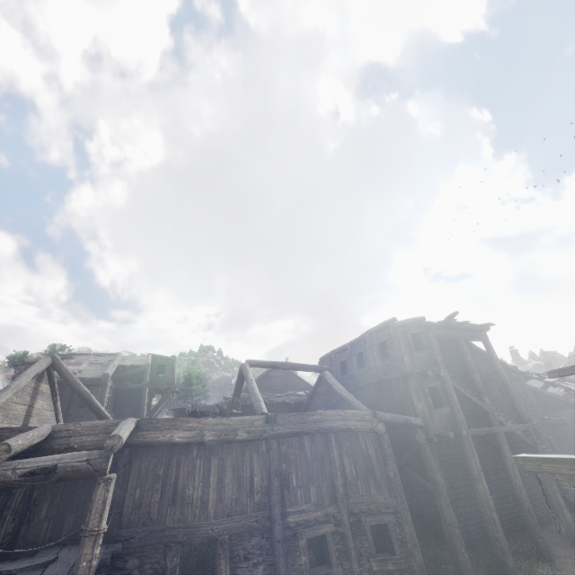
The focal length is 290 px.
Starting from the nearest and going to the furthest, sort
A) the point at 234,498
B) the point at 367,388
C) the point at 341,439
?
the point at 234,498 → the point at 341,439 → the point at 367,388

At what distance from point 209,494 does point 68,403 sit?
16.4 m

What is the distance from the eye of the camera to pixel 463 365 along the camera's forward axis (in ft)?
61.7

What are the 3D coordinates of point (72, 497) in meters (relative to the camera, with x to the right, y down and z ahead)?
(-6.04, 5.89, 8.07)

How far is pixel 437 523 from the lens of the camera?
46.9 feet

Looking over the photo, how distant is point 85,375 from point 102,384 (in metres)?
1.41

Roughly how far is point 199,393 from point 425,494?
35.5m

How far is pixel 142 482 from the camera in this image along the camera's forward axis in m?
8.71

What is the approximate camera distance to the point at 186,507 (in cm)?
878

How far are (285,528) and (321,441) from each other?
2.89 m

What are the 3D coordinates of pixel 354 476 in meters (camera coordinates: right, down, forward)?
(2.51, 7.08, 10.77)

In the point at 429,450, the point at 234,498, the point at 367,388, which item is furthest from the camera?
the point at 367,388

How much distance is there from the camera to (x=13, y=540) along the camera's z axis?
7387 millimetres

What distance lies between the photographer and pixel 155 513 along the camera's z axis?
8.46m

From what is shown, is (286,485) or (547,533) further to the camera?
(547,533)

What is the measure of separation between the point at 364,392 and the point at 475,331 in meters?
8.08

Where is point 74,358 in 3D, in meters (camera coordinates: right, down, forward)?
(-18.25, 6.03, 24.59)

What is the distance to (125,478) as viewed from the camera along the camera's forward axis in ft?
28.1

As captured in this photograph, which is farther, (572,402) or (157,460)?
(572,402)

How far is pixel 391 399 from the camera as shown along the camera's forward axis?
1512 cm

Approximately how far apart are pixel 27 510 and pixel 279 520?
706 cm

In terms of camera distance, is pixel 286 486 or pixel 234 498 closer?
pixel 234 498

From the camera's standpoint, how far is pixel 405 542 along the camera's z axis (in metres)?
10.2
